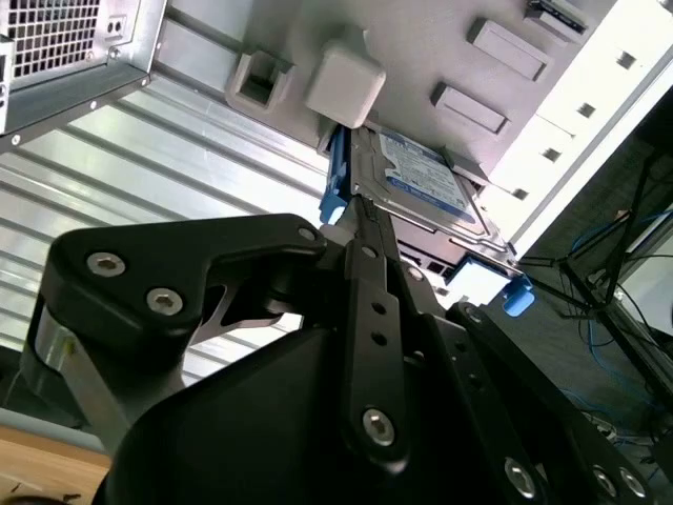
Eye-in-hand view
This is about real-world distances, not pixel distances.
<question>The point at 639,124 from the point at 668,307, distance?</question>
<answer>That's roughly 58.7cm.</answer>
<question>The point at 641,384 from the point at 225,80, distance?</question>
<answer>That's roughly 194.0cm.</answer>
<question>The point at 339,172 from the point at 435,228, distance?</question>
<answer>That's roughly 5.9cm.</answer>
